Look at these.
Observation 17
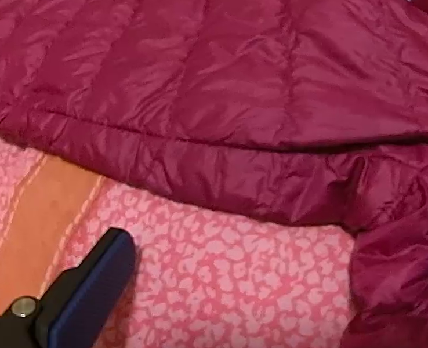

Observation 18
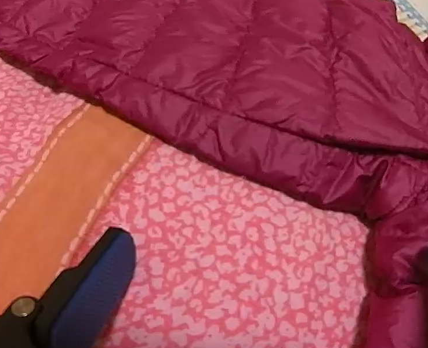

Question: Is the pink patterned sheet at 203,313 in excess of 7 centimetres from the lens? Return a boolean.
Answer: true

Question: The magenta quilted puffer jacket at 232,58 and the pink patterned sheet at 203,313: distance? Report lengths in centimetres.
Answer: 12.3 centimetres

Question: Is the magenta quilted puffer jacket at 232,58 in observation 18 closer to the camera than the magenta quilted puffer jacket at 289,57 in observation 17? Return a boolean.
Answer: false

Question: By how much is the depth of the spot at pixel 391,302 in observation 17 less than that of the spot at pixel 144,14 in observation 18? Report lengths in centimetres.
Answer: 9.3 centimetres

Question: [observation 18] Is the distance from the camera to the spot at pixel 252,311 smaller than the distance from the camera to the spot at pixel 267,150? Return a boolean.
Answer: true

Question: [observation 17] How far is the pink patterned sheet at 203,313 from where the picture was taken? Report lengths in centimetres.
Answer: 11.4 centimetres

